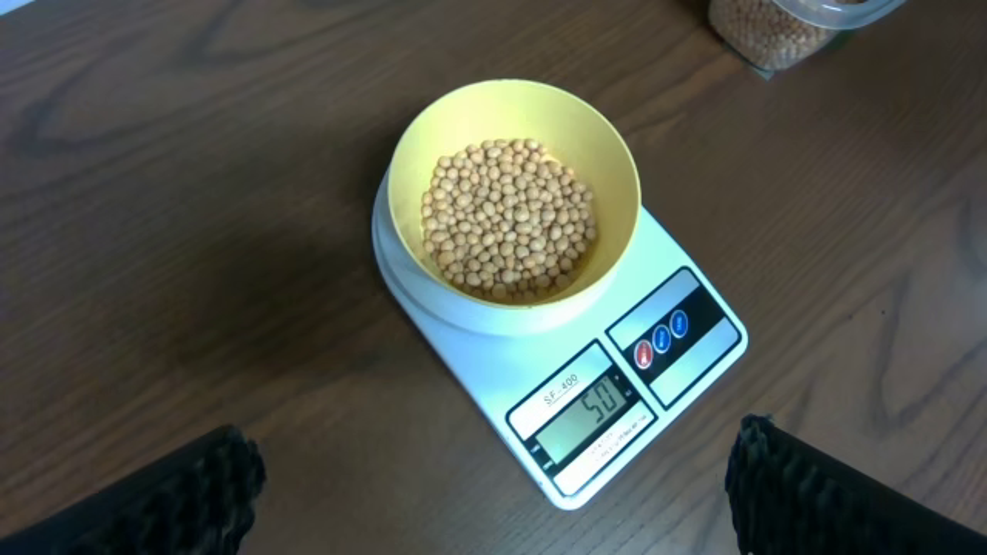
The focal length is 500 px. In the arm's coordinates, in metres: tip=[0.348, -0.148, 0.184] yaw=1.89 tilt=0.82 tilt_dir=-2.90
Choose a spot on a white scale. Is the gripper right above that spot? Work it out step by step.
White scale: at (580, 387)
Spot straight below the gripper: (463, 463)
Error right in the picture ≈ 0.061 m
Error up in the picture ≈ 0.039 m
Picture right, in the arm's axes = (cos(yaw), sin(yaw)) = (cos(1.89), sin(1.89)) = (-0.314, 0.949)
Picture up, in the arm's axes = (-sin(yaw), cos(yaw)) = (-0.949, -0.314)
Move = error right * picture right + error up * picture up = 0.061 * (-0.314, 0.949) + 0.039 * (-0.949, -0.314) = (-0.056, 0.046) m
New position = tip + move = (0.348, -0.148) + (-0.056, 0.046) = (0.292, -0.102) m
Distance to move = sqrt((-0.056)^2 + 0.046^2) = 0.072 m
Lined up (within 0.02 m)? 0.072 >= 0.02, so no
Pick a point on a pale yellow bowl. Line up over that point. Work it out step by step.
Pale yellow bowl: at (509, 108)
Spot straight below the gripper: (463, 463)
Error right in the picture ≈ 0.016 m
Error up in the picture ≈ 0.177 m
Picture right, in the arm's axes = (cos(yaw), sin(yaw)) = (cos(1.89), sin(1.89)) = (-0.314, 0.949)
Picture up, in the arm's axes = (-sin(yaw), cos(yaw)) = (-0.949, -0.314)
Move = error right * picture right + error up * picture up = 0.016 * (-0.314, 0.949) + 0.177 * (-0.949, -0.314) = (-0.173, -0.040) m
New position = tip + move = (0.348, -0.148) + (-0.173, -0.040) = (0.175, -0.188) m
Distance to move = sqrt((-0.173)^2 + (-0.040)^2) = 0.178 m
Already lined up (within 0.02 m)? 0.178 >= 0.02, so no
